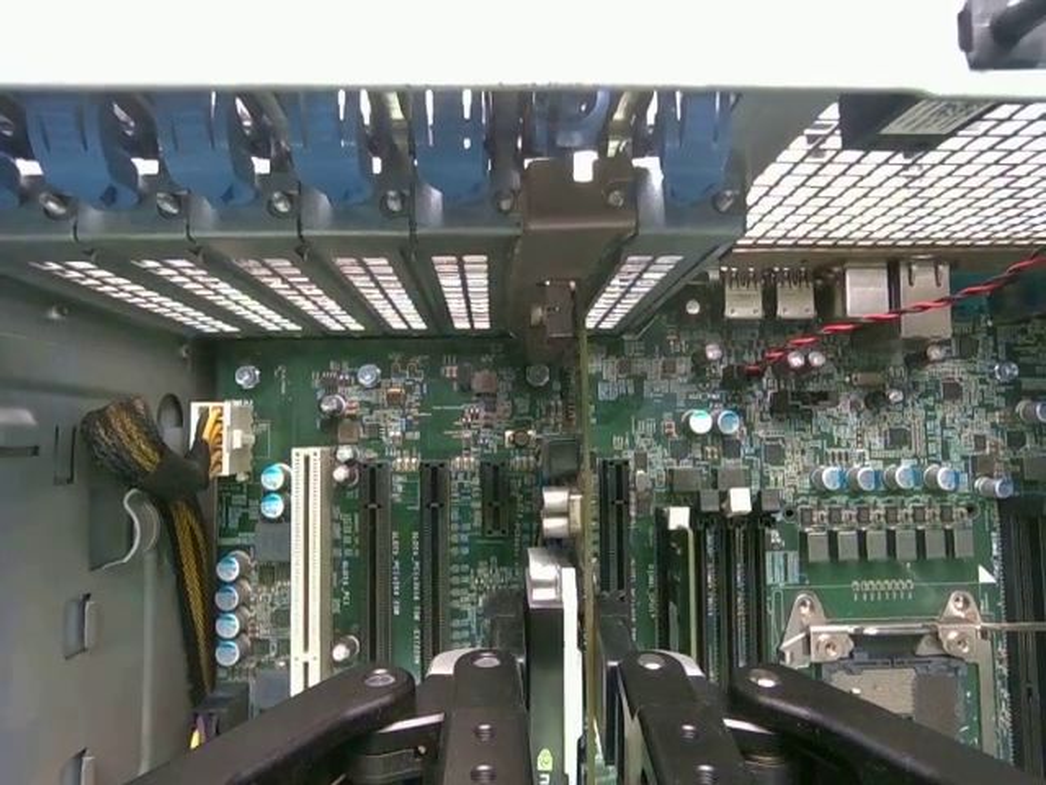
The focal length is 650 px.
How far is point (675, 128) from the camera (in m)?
0.108
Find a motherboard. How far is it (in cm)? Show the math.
Pixel: (796, 514)
Edges: (218, 497), (1005, 532)
Apparent size = √((1005 − 218)² + (532 − 497)²) = 788 px
Physical size ≈ 28.2 cm
Distance from the camera = focal length × physical size / apparent size = 650 × 28.2 / 788 = 23.3 cm
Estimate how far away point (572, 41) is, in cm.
7.9
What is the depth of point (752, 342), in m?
0.232
